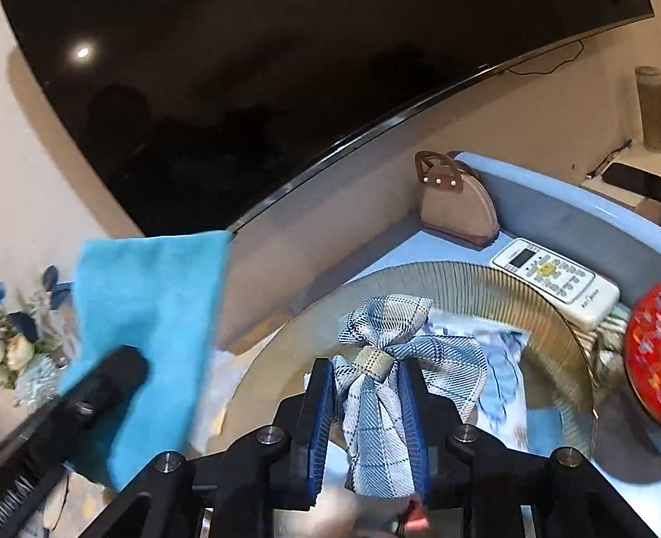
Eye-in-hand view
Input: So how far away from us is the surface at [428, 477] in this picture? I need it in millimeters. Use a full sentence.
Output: The distance between the camera and the surface at [428, 477] comes out to 63 millimetres.
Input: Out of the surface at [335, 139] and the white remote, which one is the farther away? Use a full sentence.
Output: Out of the surface at [335, 139] and the white remote, the one further from the camera is the surface at [335, 139].
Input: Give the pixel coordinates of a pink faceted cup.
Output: The camera can't see the pink faceted cup from here.
